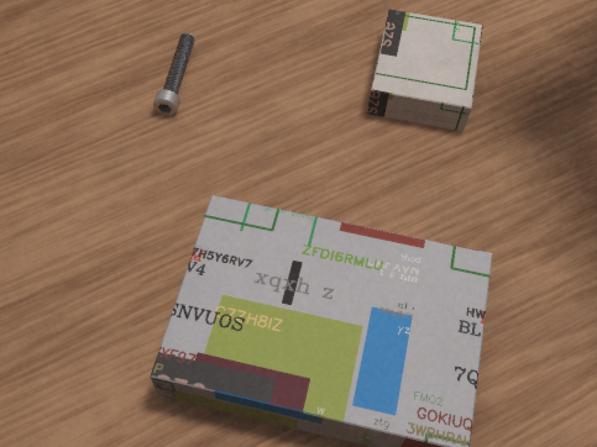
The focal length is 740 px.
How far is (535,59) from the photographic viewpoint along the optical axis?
0.60m

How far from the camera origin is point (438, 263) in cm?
45.9

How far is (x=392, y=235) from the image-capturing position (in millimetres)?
468

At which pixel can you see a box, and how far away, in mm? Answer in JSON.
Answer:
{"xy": [329, 330], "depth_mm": 434}

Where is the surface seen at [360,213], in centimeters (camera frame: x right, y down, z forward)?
(4.3, -0.7, 52.0)

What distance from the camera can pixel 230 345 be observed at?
1.402ft

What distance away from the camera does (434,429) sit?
40.6cm

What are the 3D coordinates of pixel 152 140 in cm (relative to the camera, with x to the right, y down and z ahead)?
(-10.8, -6.2, 54.8)

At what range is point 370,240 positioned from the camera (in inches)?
18.34

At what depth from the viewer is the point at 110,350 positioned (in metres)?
0.46

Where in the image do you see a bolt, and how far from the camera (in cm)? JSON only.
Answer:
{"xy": [174, 78], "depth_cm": 56.0}

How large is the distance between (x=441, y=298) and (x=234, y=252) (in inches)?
5.11

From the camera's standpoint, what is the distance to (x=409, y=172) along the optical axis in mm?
539

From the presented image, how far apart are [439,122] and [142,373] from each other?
28.1 centimetres
